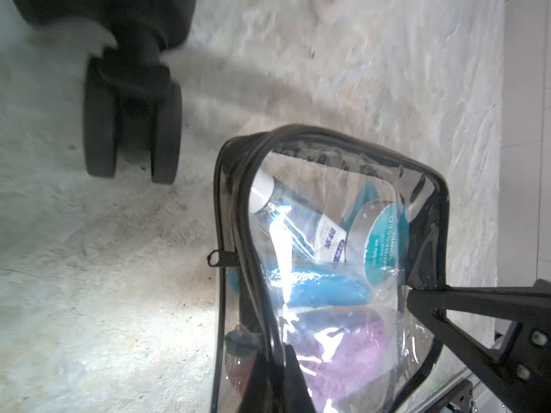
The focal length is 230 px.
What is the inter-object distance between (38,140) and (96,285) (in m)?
0.085

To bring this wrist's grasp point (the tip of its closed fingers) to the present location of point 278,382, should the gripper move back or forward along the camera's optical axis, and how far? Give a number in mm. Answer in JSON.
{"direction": "back", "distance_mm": 20}

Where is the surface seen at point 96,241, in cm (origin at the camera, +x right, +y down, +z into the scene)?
(-11.2, 2.0, 14.2)

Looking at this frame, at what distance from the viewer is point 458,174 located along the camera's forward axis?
399 mm

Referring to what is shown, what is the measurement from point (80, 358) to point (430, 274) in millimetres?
251

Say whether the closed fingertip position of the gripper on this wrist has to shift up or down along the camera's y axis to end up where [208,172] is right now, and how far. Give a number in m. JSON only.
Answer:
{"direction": "up", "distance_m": 0.079}

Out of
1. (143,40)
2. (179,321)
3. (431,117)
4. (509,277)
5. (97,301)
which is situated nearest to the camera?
(143,40)

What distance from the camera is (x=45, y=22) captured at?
0.112 meters

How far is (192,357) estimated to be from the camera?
172 mm

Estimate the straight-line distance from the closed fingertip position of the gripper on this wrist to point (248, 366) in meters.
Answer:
0.015

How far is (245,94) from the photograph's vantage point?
0.635 ft

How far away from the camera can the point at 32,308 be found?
0.127m

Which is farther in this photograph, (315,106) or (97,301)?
(315,106)

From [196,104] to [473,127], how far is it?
483 mm

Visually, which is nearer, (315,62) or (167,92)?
(167,92)

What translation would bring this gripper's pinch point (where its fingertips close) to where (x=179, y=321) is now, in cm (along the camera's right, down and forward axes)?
(-6.9, 2.5, 7.6)

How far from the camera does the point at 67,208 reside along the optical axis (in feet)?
0.443

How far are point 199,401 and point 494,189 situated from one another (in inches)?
24.44

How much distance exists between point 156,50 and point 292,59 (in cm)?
13.5

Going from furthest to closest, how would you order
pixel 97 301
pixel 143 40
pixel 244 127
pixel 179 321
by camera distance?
pixel 244 127 → pixel 179 321 → pixel 97 301 → pixel 143 40

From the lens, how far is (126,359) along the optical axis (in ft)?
0.492

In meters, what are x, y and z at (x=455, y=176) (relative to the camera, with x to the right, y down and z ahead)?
(0.301, -0.046, 0.394)

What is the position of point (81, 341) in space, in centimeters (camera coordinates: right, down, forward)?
(-12.0, 7.8, 13.8)

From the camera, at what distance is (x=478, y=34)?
1.392 ft

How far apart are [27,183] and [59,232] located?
29 millimetres

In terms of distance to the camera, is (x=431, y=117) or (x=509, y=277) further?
(x=509, y=277)

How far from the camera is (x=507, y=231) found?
0.557 meters
